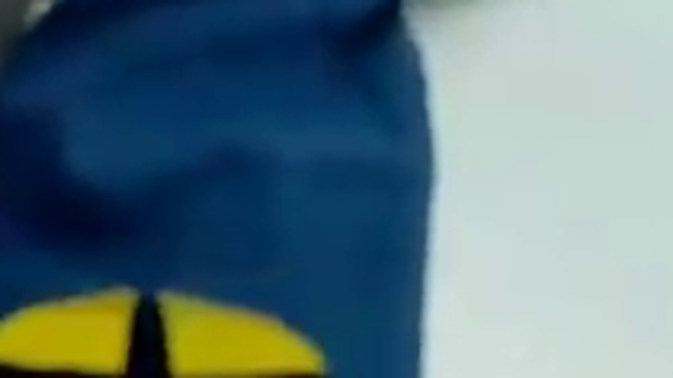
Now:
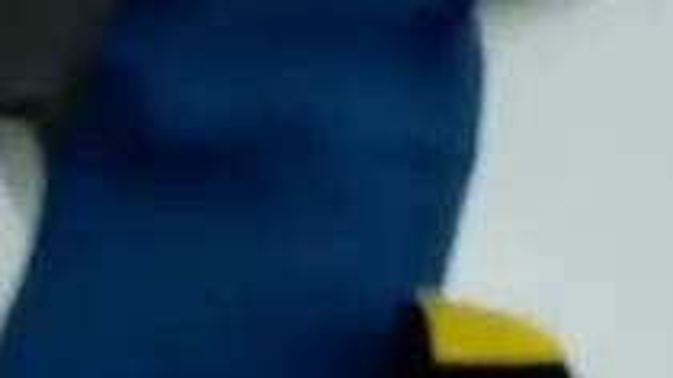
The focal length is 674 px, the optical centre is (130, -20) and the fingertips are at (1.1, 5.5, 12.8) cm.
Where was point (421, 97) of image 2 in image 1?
[359, 112]
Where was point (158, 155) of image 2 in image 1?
[79, 207]
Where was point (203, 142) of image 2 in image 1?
[126, 186]
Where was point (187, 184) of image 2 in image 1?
[115, 238]
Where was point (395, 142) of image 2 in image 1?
[339, 163]
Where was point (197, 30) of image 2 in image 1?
[104, 66]
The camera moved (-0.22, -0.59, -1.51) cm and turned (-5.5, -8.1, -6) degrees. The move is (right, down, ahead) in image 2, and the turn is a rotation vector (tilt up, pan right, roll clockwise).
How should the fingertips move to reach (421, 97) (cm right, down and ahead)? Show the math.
Same point in image 1: (359, 112)
Lens distortion: too large to triangulate
Depth by eye ~ 15.1 cm
Right of the camera ~ 7.1 cm
Down from the camera ~ 2.8 cm
From the fingertips = (right, down, depth) - fingertips = (7.1, 2.8, 15.1) - (1.1, 5.5, 12.8) = (6.0, -2.7, 2.3) cm
Would closing now pinch that exact spot? no
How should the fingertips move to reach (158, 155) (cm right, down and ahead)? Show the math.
Same point in image 1: (79, 207)
Lens distortion: too large to triangulate
Depth by eye ~ 14.4 cm
Right of the camera = (x - centre x) * depth / focal length = (158 - 130) * 14.4 / 674 = 0.6 cm
Down from the camera = (y - centre y) * depth / focal length = (155 - (-20)) * 14.4 / 674 = 3.7 cm
From the fingertips = (right, down, depth) - fingertips = (0.6, 3.7, 14.4) - (1.1, 5.5, 12.8) = (-0.5, -1.8, 1.6) cm
Would closing now pinch that exact spot? no
